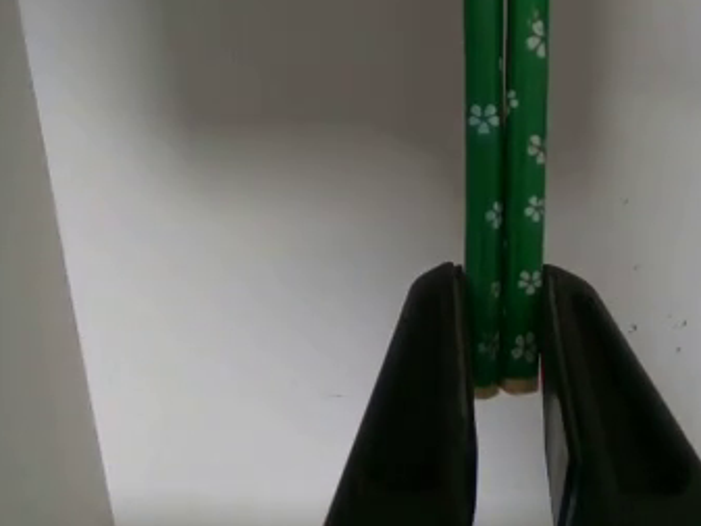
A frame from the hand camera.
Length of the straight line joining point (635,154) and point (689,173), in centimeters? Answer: 1.4
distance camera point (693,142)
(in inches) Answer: 5.6
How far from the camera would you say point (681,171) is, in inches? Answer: 5.8
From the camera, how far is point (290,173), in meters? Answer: 0.165
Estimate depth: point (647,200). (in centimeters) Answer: 15.0
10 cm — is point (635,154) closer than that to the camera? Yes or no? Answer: no
